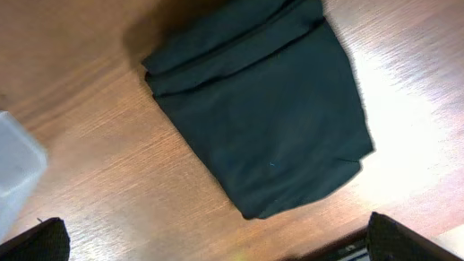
| the dark garment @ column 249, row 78 lateral side vs the fingertips | Right. |
| fingertip plane to the dark garment | 185 millimeters. |
| wrist image vertical delta from the gripper's centerline to the dark garment | Up: 2 millimeters. |
